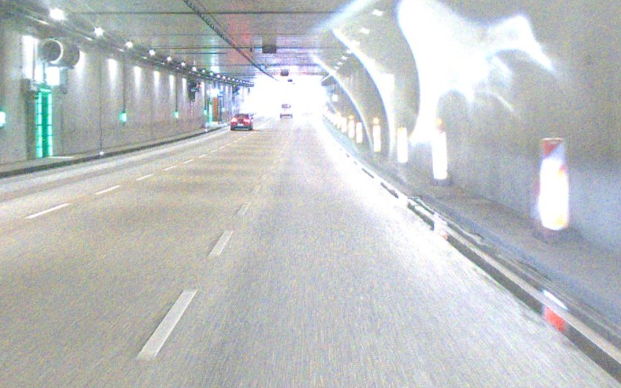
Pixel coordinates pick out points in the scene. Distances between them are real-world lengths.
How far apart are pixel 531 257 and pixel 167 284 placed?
4122 mm

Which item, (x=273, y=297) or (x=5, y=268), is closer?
(x=273, y=297)

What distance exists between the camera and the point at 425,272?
12.6m

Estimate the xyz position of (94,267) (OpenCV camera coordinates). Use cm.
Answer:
(-223, 72, 1245)

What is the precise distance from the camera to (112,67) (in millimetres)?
56259

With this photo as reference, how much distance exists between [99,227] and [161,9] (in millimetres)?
24937

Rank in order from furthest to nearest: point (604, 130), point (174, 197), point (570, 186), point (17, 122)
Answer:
point (17, 122), point (174, 197), point (570, 186), point (604, 130)

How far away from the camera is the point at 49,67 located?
42.0 metres

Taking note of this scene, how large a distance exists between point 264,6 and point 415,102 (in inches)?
252

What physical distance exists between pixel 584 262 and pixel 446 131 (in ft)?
48.4

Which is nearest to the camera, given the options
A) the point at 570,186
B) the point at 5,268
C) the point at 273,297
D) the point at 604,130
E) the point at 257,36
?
the point at 273,297

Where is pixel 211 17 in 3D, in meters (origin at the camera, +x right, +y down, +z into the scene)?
(-3.65, -6.19, 43.54)

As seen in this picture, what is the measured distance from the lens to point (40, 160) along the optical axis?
122ft

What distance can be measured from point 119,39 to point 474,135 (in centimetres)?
3569

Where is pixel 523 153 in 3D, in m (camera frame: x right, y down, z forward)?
(3.30, -0.59, 18.37)

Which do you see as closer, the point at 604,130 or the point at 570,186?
the point at 604,130

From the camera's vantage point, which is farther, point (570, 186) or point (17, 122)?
point (17, 122)

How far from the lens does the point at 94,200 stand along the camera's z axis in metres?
22.5

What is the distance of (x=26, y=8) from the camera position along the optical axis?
37592 millimetres

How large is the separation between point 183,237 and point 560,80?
212 inches

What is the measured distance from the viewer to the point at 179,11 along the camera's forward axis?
41285mm

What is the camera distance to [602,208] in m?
13.5

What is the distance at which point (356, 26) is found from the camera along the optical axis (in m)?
47.7
